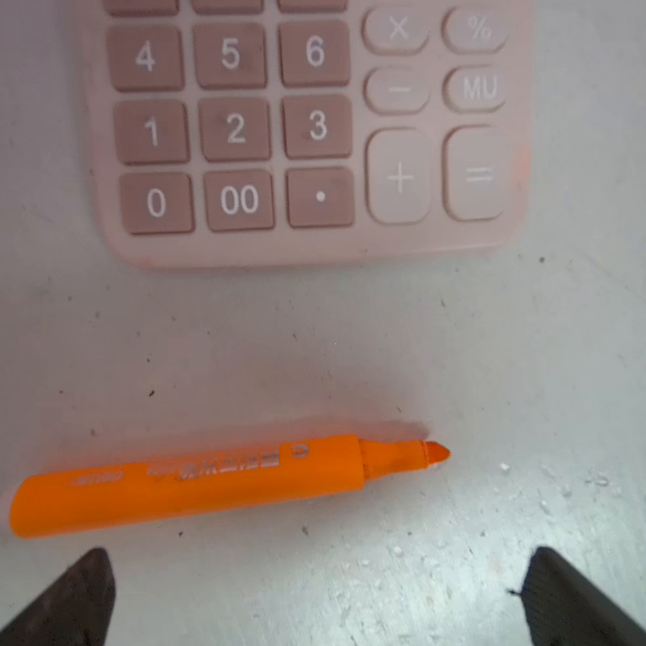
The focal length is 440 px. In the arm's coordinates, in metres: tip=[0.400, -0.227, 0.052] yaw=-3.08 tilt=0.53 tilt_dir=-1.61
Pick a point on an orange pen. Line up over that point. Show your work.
Orange pen: at (189, 485)
Spot straight below the gripper: (307, 514)
Gap right in the image: about -0.033 m
Gap up in the image: about 0.012 m
Image right, in the arm's axes = (cos(yaw), sin(yaw)) = (cos(-3.08), sin(-3.08)) = (-0.998, -0.062)
Image up, in the arm's axes = (-sin(yaw), cos(yaw)) = (0.062, -0.998)
Move = gap right * image right + gap up * image up = -0.033 * (-0.998, -0.062) + 0.012 * (0.062, -0.998) = (0.034, -0.010) m
New position = tip + move = (0.400, -0.227) + (0.034, -0.010) = (0.434, -0.237) m
Distance to move = sqrt(0.034^2 + (-0.010)^2) = 0.035 m
Already lined up (within 0.02 m)? 0.035 >= 0.02, so no
